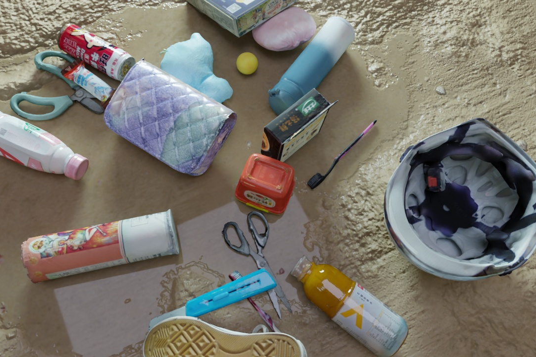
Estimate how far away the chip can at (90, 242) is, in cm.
69.1
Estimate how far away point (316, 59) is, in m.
0.809
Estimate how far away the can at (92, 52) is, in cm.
82.4
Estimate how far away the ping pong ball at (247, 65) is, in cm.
84.8
